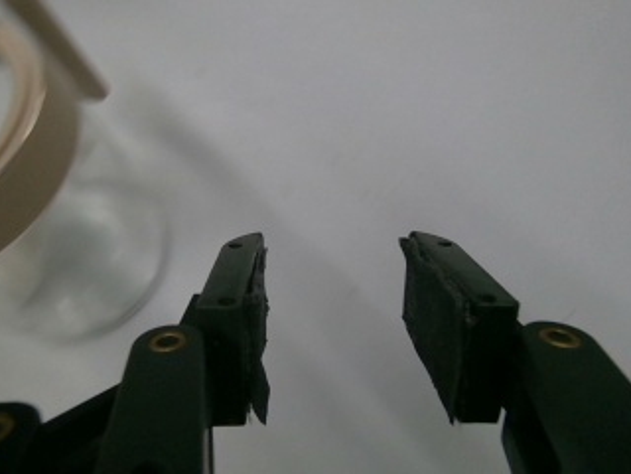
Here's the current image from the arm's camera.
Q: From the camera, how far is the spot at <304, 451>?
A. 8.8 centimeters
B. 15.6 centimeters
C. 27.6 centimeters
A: B
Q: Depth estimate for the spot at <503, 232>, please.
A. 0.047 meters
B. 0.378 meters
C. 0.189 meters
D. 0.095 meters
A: C
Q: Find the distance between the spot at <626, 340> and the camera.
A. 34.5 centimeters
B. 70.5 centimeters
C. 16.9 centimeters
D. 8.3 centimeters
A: C
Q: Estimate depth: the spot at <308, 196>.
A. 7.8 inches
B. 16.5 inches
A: A
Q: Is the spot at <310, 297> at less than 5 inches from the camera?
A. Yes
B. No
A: B
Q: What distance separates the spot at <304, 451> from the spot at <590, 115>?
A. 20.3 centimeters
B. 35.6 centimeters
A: A
